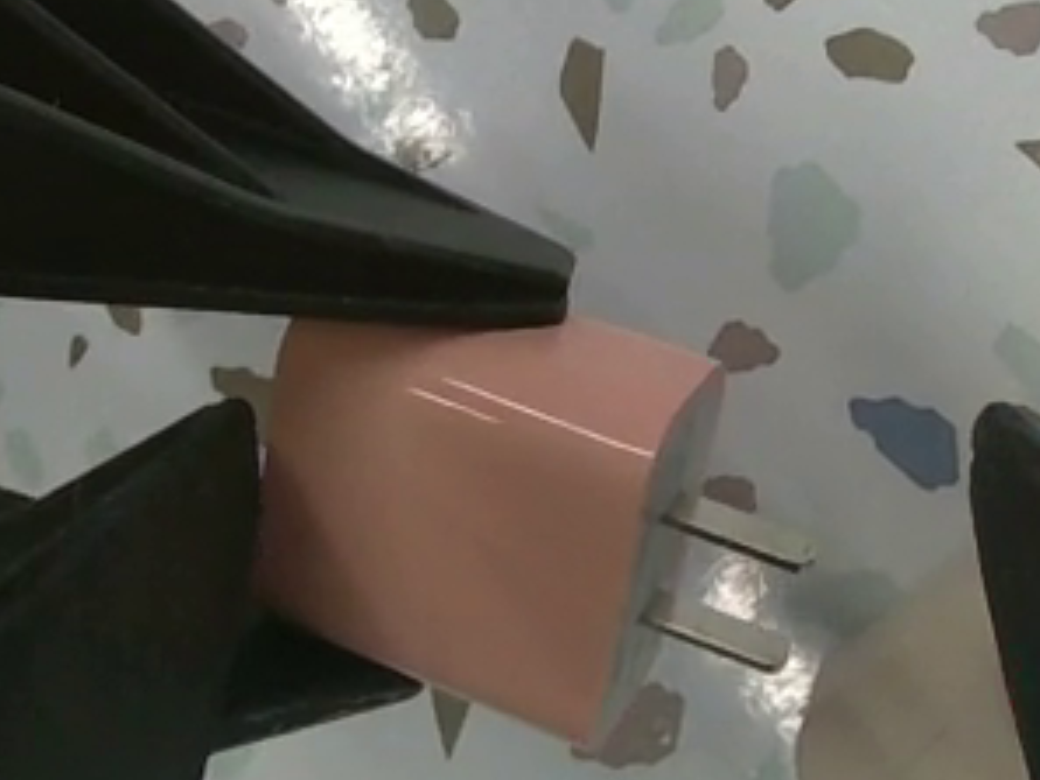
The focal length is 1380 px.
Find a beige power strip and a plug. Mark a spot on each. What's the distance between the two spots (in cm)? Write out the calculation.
Beige power strip: pixel (912, 760), depth ≈ 18.9 cm
Plug: pixel (481, 505), depth ≈ 13.8 cm
Difference across the image ≈ 7.0 cm
Depth difference = 18.9 - 13.8 = 5.1 cm
Total distance = sqrt(difference across the image^2 + depth difference^2) = sqrt(7.0^2 + 5.1^2) = 8.7 cm
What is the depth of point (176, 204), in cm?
11.6
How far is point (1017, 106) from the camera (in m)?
0.214
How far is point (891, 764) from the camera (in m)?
0.190
